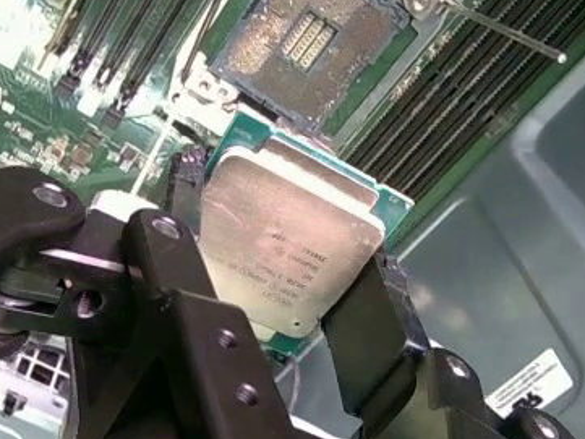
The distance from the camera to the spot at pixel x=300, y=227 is 146 millimeters.
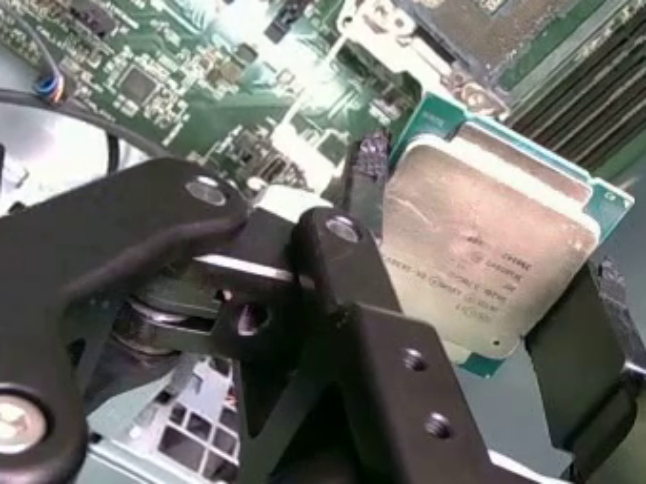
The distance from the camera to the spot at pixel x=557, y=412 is 137 millimeters.
